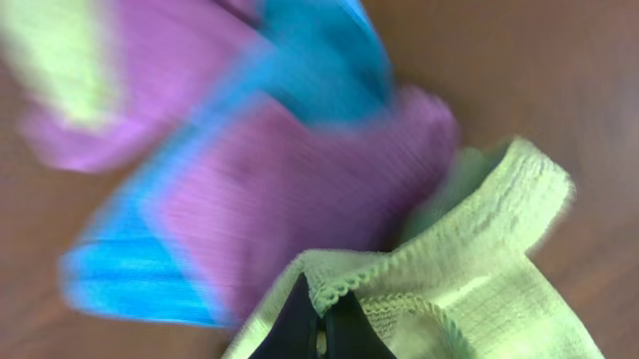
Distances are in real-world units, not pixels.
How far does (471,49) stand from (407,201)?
12.6 centimetres

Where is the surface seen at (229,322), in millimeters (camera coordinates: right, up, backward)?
(-64, -106, -236)

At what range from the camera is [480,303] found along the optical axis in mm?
205

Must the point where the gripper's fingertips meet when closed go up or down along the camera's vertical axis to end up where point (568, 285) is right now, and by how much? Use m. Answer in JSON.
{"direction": "down", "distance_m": 0.037}

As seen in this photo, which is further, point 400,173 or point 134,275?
point 134,275

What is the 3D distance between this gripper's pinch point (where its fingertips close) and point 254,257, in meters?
0.121

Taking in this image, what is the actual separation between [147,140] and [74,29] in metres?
0.094

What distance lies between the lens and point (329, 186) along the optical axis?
0.210 metres

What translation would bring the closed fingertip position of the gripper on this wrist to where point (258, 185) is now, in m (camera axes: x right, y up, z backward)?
(-0.037, 0.030, -0.113)

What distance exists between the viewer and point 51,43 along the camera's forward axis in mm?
246

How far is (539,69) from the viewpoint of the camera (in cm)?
23.0

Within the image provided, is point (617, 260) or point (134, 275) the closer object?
point (617, 260)

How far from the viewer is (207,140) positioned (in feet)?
0.733

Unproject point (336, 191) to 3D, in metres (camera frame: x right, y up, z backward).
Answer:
(0.013, -0.009, -0.210)

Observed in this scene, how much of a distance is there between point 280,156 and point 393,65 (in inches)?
4.54

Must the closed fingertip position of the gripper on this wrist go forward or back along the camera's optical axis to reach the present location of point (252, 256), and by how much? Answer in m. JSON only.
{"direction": "forward", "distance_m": 0.113}

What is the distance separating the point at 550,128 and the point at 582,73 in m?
0.045

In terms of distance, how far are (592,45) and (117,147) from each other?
356 mm

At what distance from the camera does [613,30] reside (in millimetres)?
226

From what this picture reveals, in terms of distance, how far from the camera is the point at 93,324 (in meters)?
0.257

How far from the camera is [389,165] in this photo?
0.694 feet

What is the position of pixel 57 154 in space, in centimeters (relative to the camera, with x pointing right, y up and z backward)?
(-20.7, 1.9, -25.7)

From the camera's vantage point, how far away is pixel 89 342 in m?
0.256

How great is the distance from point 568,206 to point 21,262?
1.407 ft
